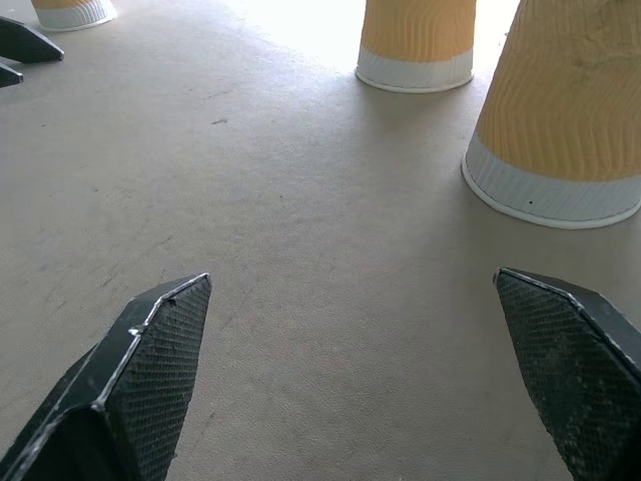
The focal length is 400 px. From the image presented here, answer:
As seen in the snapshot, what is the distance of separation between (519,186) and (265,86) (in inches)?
6.98

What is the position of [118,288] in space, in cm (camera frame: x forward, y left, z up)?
(15.5, 7.3, -1.7)

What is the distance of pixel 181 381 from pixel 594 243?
15.7 cm

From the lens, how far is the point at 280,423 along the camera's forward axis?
0.12m

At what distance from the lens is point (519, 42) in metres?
0.14

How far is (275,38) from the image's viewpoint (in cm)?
33.4

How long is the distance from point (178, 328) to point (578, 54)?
143mm

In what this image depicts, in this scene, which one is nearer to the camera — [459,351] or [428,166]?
[459,351]

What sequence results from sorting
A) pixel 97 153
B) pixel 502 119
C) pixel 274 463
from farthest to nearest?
1. pixel 97 153
2. pixel 502 119
3. pixel 274 463

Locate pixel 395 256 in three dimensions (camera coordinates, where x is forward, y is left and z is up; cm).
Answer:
(15.7, -3.2, -0.5)

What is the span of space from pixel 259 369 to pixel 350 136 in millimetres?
139

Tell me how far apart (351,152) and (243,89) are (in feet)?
0.34

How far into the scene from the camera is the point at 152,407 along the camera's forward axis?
68 millimetres

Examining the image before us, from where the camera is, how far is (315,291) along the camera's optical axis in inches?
5.82

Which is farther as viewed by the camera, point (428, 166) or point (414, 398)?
point (428, 166)

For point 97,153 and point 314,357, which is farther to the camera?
point 97,153

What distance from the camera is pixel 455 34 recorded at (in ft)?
0.75

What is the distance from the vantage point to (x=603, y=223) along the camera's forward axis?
161 mm

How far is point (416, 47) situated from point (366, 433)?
208mm

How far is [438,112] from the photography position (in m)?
0.24

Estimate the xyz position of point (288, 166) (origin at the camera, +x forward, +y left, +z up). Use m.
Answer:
(0.204, 0.011, 0.038)

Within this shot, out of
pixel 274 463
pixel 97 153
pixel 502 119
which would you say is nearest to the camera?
pixel 274 463

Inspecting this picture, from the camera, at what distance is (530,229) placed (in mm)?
164
